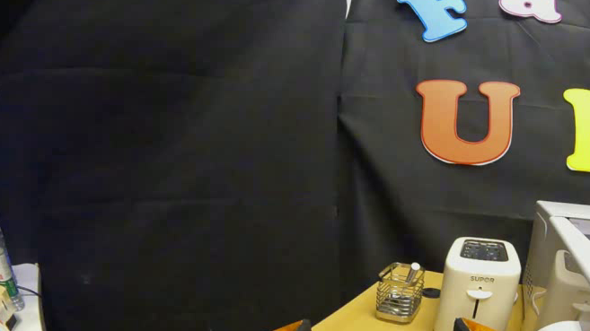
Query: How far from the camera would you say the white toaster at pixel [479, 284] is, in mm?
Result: Around 309 millimeters.
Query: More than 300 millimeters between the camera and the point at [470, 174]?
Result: Yes.
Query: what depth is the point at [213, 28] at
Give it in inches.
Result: It's 29 inches away.
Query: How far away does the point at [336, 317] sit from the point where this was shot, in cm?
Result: The point at [336, 317] sits about 46 centimeters away.
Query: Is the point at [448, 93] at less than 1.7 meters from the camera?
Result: Yes.
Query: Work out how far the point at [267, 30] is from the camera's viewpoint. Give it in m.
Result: The camera is 0.82 meters from the point at [267, 30].
